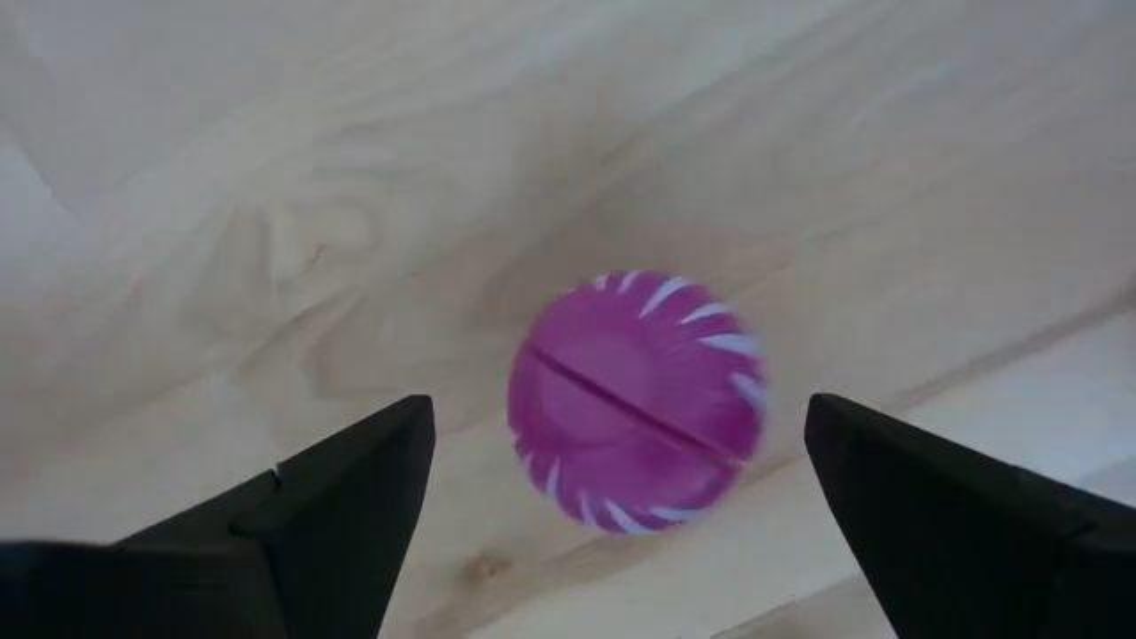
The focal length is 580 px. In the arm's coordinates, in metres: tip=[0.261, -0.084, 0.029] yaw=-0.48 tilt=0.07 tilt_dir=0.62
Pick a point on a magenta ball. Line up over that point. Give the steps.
Magenta ball: pixel (636, 382)
Spot straight below the gripper: (625, 424)
Error right in the image ≈ 0.001 m
Error up in the image ≈ 0.009 m
Image right, in the arm's axes = (cos(yaw), sin(yaw)) = (cos(-0.48), sin(-0.48)) = (0.887, -0.462)
Image up, in the arm's axes = (-sin(yaw), cos(yaw)) = (0.462, 0.887)
Move = error right × image right + error up × image up = 0.001 × (0.887, -0.462) + 0.009 × (0.462, 0.887) = (0.005, 0.008) m
Goal = tip + move = (0.261, -0.084) + (0.005, 0.008) = (0.266, -0.076) m
Length of the move = √(0.005² + 0.008²) = 0.009 m
Lined up already (within 0.02 m)? 0.009 < 0.02, so yes
